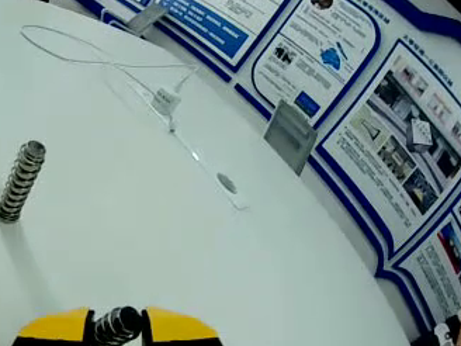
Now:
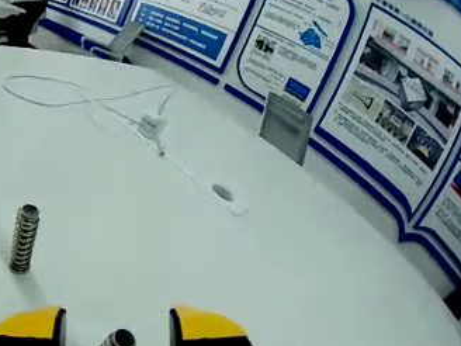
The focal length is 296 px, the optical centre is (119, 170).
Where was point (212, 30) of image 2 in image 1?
[235, 28]
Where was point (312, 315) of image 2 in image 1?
[299, 327]
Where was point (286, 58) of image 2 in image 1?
[302, 71]
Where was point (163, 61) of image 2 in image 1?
[179, 48]
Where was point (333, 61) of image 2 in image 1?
[349, 85]
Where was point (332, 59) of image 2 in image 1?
[347, 83]
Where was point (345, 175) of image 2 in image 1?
[337, 198]
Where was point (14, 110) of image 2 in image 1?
[28, 56]
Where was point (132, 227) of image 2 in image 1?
[136, 197]
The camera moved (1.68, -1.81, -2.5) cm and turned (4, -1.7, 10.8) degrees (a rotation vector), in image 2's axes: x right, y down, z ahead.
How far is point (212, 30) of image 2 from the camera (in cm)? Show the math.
Same point in image 1: (235, 28)
Lens distortion: too large to triangulate
Depth by eye: about 215.7 cm
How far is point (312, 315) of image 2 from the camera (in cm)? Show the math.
Same point in image 1: (299, 327)
Lens distortion: too large to triangulate
Depth by eye: about 26.3 cm
